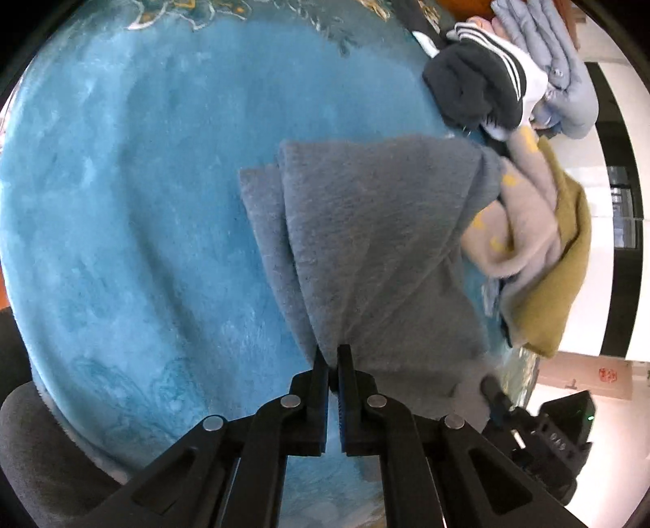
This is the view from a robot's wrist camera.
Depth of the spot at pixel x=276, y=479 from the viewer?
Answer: 4.6 cm.
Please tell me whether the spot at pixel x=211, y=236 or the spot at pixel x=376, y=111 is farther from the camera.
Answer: The spot at pixel x=376, y=111.
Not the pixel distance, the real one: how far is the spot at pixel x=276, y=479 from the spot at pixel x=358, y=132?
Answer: 19.3 cm.
